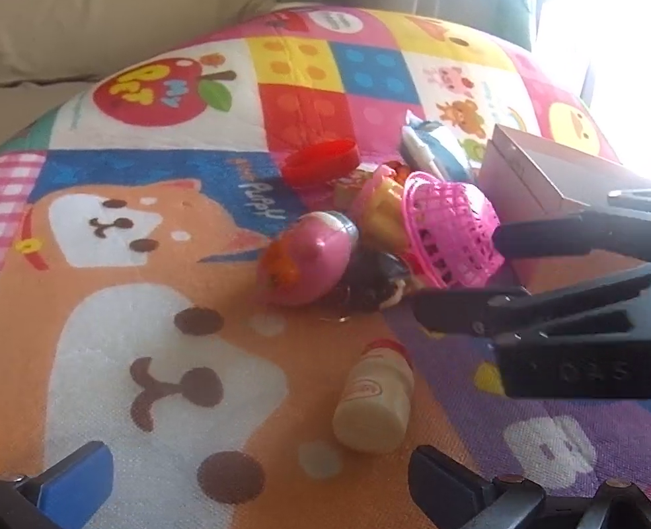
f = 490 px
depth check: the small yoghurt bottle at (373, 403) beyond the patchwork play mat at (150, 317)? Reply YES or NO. NO.
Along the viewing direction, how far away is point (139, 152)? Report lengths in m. ~0.400 metres.
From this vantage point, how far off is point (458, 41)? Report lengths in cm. ~66.0 centimetres.
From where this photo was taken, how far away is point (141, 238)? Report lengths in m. ~0.281 metres.
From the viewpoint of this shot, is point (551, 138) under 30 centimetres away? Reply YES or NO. NO.
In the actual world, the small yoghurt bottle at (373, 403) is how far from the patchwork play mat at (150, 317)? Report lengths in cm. ~11.5 centimetres.
